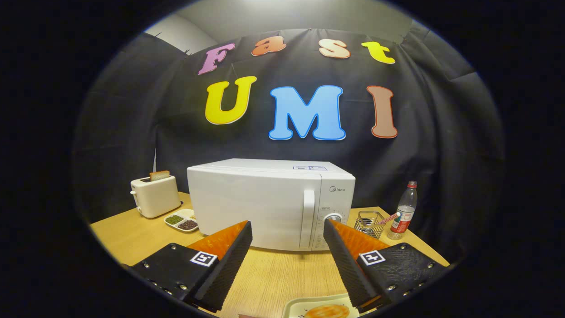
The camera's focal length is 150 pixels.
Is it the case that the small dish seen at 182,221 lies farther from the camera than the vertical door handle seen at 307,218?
yep
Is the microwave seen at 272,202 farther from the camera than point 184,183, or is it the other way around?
Point 184,183 is further away.
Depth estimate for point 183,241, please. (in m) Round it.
Looks like 0.30 meters.
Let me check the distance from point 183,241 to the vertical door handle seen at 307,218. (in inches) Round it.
About 15 inches apart.
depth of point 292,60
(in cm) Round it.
The depth is 62 centimeters.
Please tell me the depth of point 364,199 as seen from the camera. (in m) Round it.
Depth: 0.57 meters.
